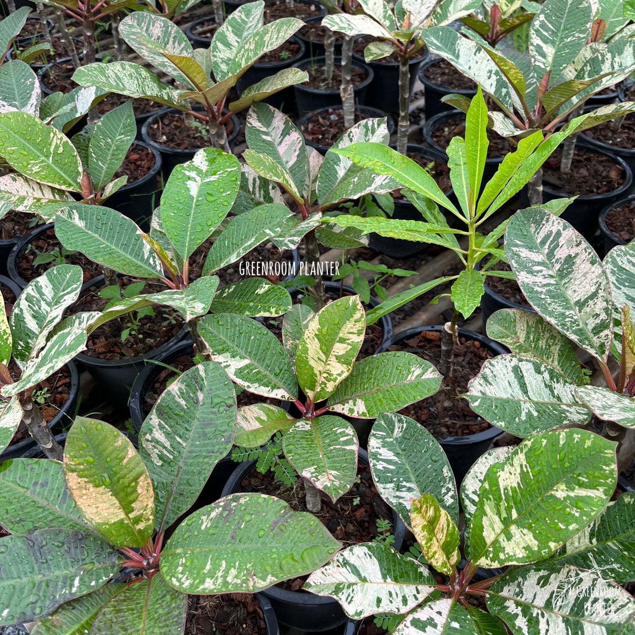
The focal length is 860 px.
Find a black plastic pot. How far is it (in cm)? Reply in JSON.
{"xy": [300, 601], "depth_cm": 109.1}
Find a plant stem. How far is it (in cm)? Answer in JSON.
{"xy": [347, 82], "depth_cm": 175.4}
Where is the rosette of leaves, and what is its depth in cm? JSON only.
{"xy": [315, 386], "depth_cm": 100.9}
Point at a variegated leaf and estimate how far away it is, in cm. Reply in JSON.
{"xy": [244, 545], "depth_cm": 86.1}
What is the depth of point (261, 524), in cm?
86.8
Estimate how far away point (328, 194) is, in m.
1.259
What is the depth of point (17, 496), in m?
0.914
